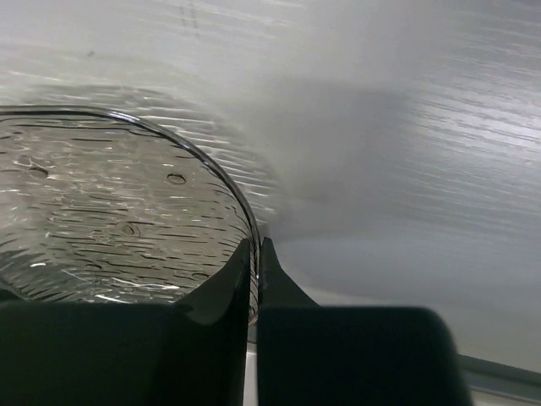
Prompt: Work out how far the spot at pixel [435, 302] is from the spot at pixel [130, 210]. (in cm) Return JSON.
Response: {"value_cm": 14.6}

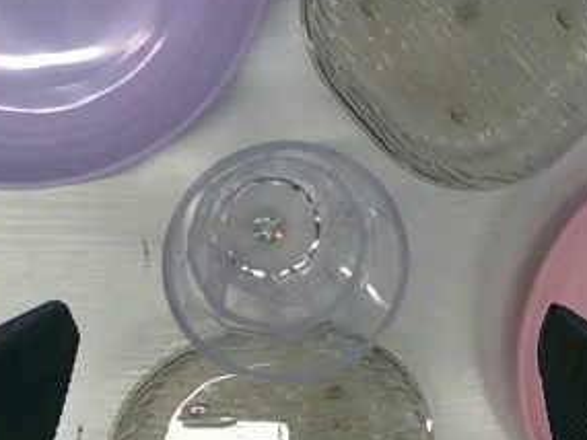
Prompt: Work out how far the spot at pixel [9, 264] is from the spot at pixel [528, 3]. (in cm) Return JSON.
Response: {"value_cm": 25.2}

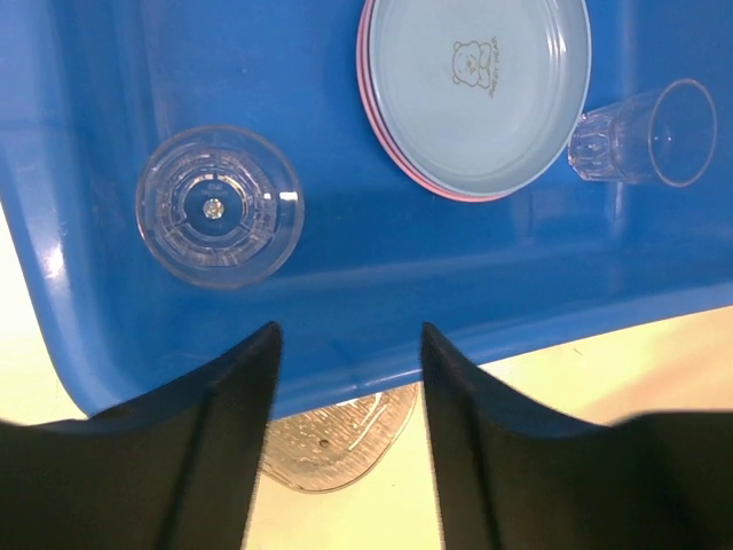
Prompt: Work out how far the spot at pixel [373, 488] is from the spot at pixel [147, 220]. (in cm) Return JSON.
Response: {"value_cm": 30.0}

